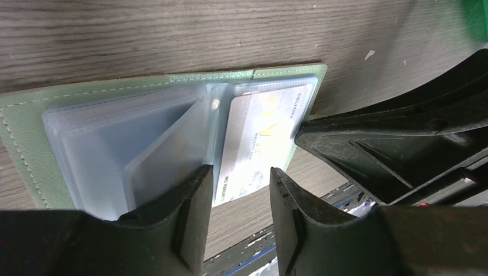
Give me the depth of the green cover at (24, 104). Answer in cm. roughly 8.4 centimetres
Give the horizontal offset in the image from the fingertips to the green cover at (24, 104). Answer in cm. 7.3 centimetres left
